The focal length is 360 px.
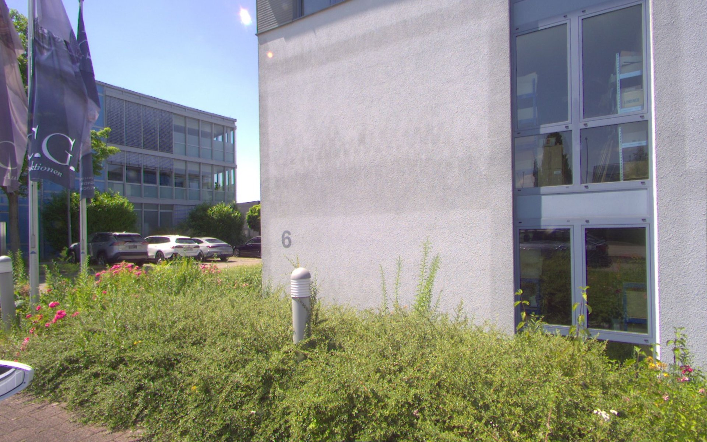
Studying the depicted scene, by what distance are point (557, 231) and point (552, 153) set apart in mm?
1373

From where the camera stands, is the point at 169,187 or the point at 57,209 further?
the point at 169,187

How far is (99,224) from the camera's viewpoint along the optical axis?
69.7 feet

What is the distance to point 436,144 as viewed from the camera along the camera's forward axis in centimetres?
674

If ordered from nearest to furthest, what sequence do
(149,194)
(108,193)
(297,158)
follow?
(297,158), (108,193), (149,194)

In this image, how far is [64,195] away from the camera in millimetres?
20804

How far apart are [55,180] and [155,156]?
25640mm

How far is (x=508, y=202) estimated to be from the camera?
20.2 feet

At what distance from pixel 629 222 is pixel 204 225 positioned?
1073 inches

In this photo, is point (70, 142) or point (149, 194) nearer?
point (70, 142)

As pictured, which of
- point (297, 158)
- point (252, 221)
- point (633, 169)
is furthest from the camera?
point (252, 221)

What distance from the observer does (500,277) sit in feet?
20.3

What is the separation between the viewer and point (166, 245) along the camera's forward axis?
18.8m

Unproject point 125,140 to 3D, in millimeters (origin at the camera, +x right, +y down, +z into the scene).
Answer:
(-16829, -6151, 26614)

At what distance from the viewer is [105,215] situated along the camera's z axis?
21.6 metres

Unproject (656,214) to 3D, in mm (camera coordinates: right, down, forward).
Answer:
(4407, -180, 5276)

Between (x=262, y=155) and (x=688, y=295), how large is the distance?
27.3 ft

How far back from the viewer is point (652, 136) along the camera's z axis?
5295mm

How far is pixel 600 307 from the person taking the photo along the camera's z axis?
31.6 feet

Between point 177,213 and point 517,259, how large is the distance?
95.8 feet

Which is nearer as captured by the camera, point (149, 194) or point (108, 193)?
point (108, 193)

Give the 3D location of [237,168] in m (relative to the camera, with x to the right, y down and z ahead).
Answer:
(-11.13, -5.43, 34.56)

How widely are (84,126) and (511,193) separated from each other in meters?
7.40
